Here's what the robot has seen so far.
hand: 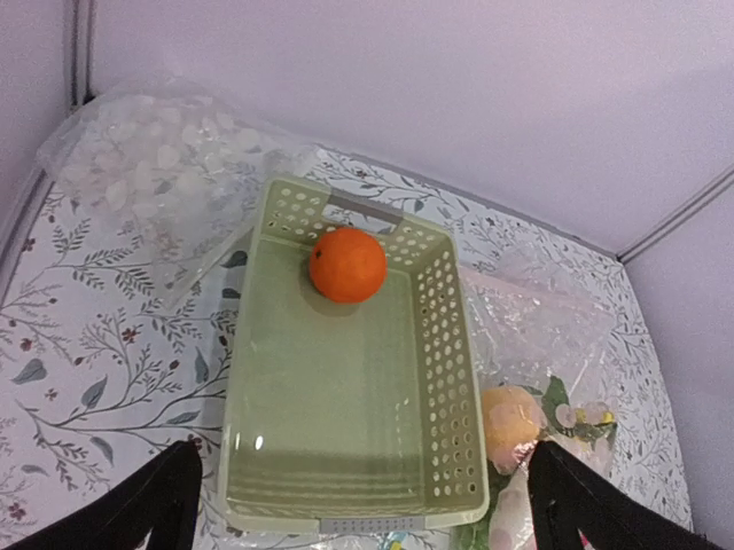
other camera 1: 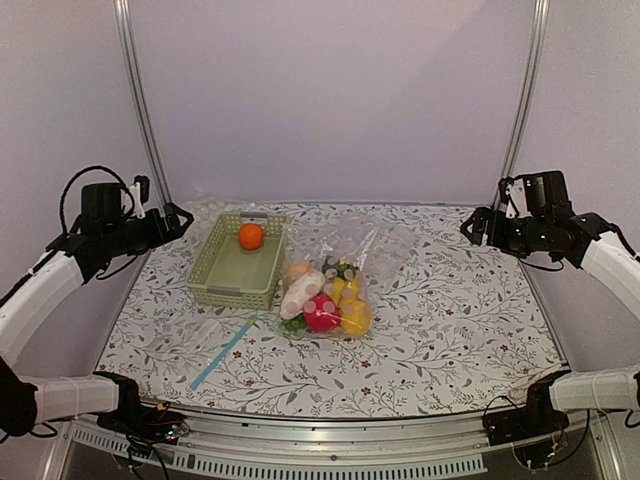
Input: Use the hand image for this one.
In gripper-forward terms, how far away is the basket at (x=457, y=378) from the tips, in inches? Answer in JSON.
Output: {"result_in": 8.1}
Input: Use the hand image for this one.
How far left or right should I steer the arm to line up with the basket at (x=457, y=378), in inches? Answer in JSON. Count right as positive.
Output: {"right_in": 3.4}
